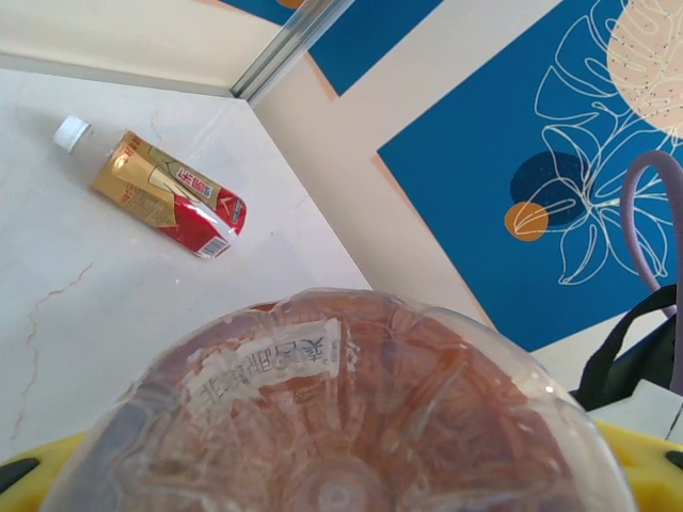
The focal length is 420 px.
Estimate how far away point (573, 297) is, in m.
0.63
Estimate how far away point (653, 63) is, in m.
0.53
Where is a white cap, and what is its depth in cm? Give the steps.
Position in the image: (75, 127)
Edges: (60, 146), (79, 118)
Size in the image = √((79 − 60)² + (146 − 118)²) = 34 px
True size ≈ 3.0 cm
Depth = focal length × true size / size in the image = 420 × 3.0 / 34 = 37.1 cm
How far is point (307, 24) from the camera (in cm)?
67.5
